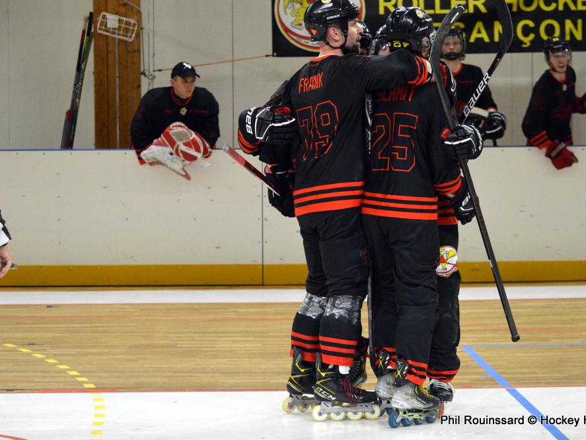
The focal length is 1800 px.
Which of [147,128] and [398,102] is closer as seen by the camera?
[398,102]

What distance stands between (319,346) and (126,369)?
1805 mm

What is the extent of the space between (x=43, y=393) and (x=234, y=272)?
274 inches

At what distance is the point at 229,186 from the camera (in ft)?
47.6

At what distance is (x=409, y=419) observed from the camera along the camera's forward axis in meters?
6.69

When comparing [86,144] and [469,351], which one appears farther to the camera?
[86,144]

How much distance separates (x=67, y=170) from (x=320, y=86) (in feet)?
26.1

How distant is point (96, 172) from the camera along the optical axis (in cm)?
1454

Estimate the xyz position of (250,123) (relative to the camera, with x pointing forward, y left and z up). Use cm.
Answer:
(706, 17, 38)

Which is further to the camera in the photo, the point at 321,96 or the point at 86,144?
the point at 86,144

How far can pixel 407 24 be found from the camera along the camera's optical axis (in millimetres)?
6802

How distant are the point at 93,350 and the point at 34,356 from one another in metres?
0.40

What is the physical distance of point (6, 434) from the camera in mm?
6491

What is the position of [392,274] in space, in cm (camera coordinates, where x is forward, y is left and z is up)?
(696, -39, -21)

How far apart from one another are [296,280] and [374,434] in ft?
27.1

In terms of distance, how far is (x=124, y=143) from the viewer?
1699 centimetres

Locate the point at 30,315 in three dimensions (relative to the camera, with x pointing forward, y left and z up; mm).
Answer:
(11972, 1742, -636)

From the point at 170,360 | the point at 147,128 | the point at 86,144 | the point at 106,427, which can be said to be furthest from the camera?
the point at 86,144

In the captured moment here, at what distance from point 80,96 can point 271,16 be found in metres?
2.06

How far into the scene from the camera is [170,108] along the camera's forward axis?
47.8ft

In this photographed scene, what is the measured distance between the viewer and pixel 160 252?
14.7 metres

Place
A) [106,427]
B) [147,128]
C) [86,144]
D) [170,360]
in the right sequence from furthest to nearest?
[86,144] > [147,128] > [170,360] > [106,427]

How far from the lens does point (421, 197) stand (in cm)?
670
